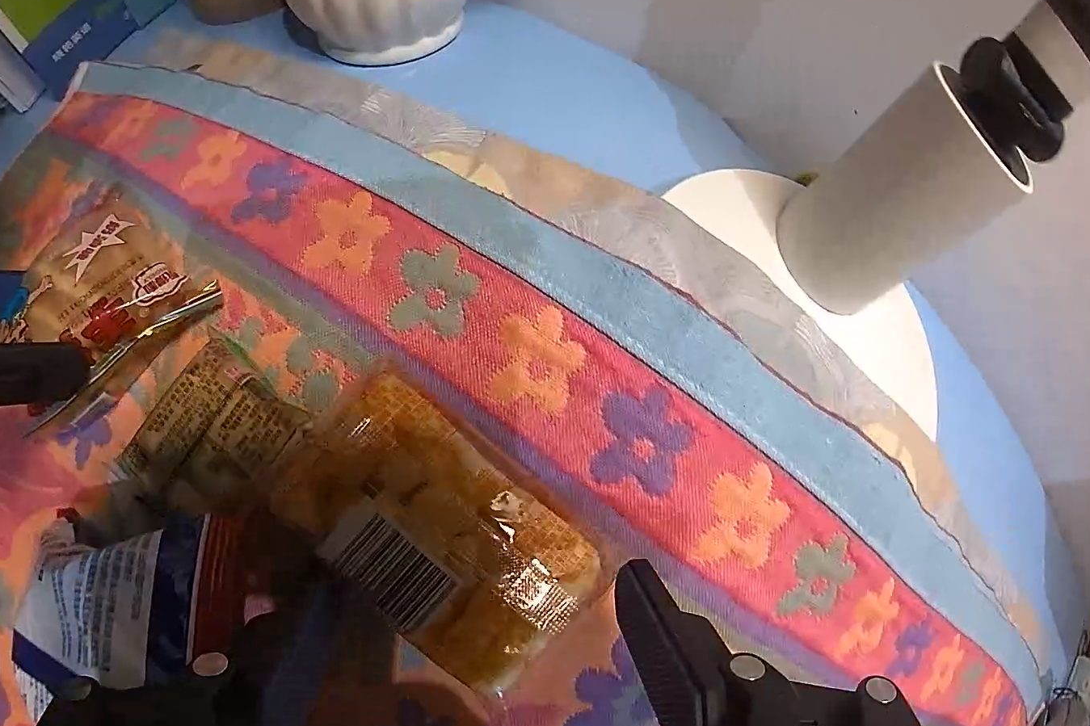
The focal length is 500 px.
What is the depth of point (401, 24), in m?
0.154
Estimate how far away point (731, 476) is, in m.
0.126
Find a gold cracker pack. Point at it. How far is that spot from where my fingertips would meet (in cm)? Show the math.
Where the fingertips would meet: pixel (475, 574), depth ≈ 12.9 cm
Gold cracker pack: pixel (420, 512), depth ≈ 10.8 cm
Ahead = object depth - fingertip depth = 10.8 - 12.9 = -2.1 cm
Right of the fingertips ≈ -1.2 cm
Down from the fingertips ≈ -2.0 cm
Straight-line distance = √(ahead² + right² + down²) = √((-2.1)² + (-1.2)² + (-2.0)²) = 3.1 cm
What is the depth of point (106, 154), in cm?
16.0
